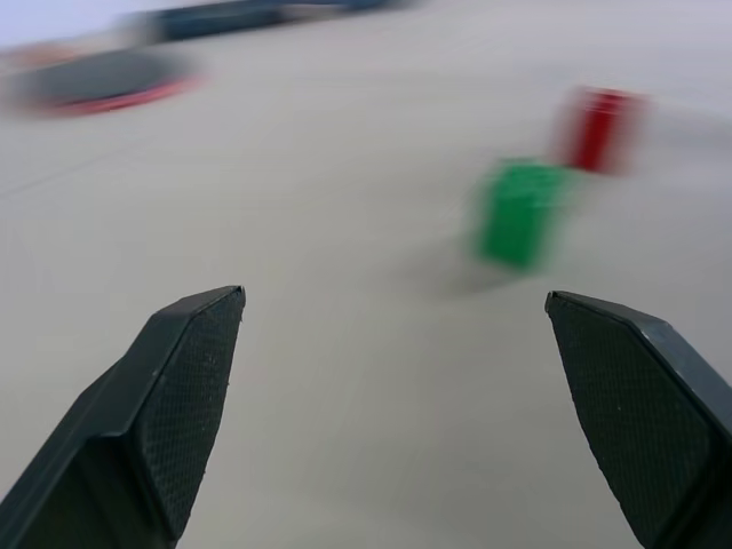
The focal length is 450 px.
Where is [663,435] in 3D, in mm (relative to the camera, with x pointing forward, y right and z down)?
(65, 43, 23)

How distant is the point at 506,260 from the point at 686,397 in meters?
0.150

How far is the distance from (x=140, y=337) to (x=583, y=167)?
0.909ft

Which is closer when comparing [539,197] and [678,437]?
[678,437]

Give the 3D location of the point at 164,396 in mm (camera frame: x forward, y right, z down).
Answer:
(63, -29, 17)

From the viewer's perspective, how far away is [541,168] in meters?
0.204

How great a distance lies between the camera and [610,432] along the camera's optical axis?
0.076m

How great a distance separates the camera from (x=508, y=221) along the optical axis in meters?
0.201

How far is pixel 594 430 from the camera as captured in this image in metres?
0.082

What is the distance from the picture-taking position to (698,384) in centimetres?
6.3

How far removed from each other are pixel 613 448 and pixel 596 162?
9.54 inches

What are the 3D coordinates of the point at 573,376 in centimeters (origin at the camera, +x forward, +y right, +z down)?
(9.0, 4.2, 2.0)

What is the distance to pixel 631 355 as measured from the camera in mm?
72

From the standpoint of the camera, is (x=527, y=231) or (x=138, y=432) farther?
(x=527, y=231)

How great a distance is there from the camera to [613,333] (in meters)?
0.078

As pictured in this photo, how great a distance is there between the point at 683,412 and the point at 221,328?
3.02 inches

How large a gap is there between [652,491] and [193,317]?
76 millimetres

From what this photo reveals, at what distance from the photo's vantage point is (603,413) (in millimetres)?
79

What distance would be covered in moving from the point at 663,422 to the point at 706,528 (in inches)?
0.54

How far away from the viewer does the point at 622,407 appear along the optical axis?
74 millimetres
